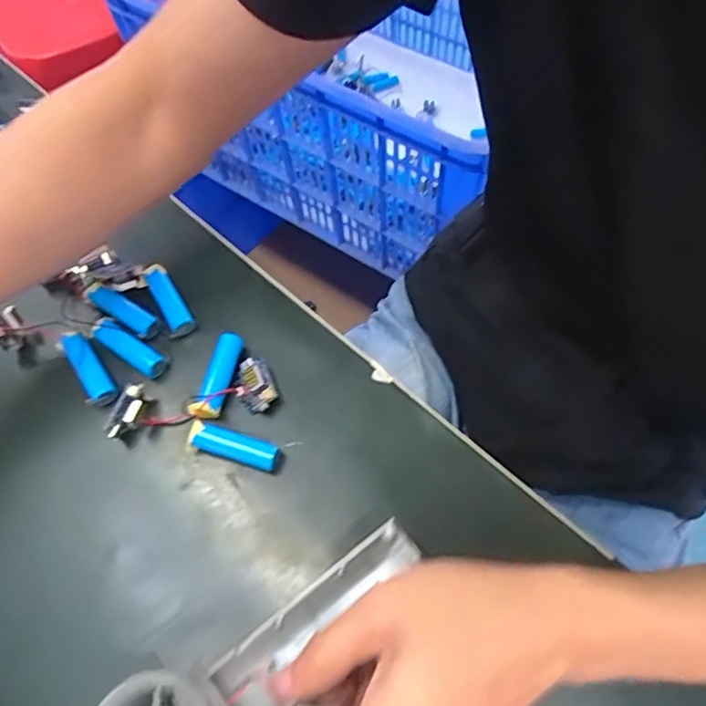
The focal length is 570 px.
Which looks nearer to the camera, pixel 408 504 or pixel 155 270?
pixel 408 504

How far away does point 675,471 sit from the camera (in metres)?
0.431

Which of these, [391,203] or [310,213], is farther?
[310,213]

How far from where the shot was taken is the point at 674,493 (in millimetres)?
441

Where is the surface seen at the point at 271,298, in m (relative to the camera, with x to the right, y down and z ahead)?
(-0.054, -0.036, 0.376)

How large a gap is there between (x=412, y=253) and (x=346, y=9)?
526mm

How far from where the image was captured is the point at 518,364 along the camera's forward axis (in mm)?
436

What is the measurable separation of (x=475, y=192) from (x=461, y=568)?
46.3 cm

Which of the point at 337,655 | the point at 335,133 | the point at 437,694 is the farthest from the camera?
the point at 335,133

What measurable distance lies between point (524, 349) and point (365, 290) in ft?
2.416

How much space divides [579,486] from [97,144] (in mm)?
403

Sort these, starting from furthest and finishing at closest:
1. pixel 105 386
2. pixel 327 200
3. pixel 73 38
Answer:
pixel 73 38
pixel 327 200
pixel 105 386

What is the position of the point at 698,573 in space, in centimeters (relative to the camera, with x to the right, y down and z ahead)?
(15.1, 9.7, 25.0)

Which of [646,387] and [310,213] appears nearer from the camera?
[646,387]

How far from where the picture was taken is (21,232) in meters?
0.293

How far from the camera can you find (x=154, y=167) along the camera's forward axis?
1.011ft

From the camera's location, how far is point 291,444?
0.330 metres

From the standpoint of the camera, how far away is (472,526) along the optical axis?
0.298 metres

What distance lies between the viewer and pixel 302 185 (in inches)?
31.96

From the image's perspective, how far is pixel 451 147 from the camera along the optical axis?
0.567 m

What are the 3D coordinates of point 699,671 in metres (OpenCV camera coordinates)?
(0.140, 0.129, 0.231)

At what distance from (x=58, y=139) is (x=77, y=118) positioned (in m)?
0.014
